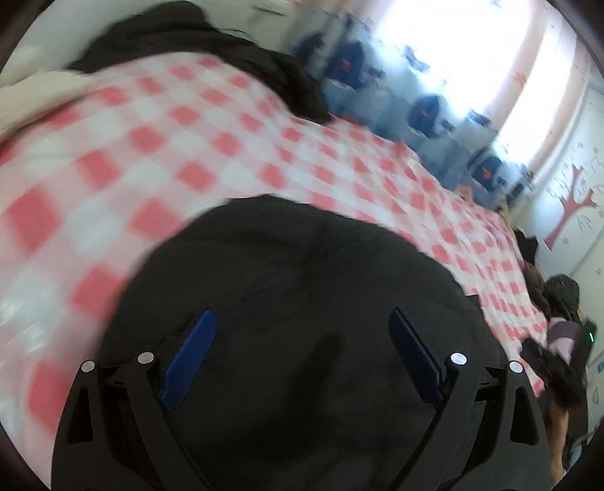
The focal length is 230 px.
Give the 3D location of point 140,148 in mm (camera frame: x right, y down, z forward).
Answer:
(-234, -138, 258)

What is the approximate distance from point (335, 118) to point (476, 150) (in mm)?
763

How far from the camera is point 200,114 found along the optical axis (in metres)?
0.374

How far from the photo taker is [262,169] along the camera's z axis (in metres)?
0.424

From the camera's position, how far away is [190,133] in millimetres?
341

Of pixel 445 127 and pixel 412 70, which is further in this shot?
pixel 445 127

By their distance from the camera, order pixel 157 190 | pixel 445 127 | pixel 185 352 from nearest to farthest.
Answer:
1. pixel 185 352
2. pixel 157 190
3. pixel 445 127

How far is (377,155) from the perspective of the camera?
0.712m

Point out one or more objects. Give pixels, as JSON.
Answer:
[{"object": "pink-and-white checked cloth", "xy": [94, 170]}, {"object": "person", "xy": [562, 329]}, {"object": "black puffy jacket", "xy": [302, 264]}]

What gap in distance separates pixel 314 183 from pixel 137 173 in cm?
35.4

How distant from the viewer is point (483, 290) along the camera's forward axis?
47.0cm

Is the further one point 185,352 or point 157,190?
point 157,190

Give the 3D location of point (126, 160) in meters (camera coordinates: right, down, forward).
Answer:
(-0.236, -0.112, 0.231)

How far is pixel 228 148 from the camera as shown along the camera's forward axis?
38.7cm

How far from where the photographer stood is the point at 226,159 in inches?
14.74

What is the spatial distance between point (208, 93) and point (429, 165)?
3.380 ft

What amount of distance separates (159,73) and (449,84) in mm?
1075

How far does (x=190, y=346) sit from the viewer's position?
9.0cm
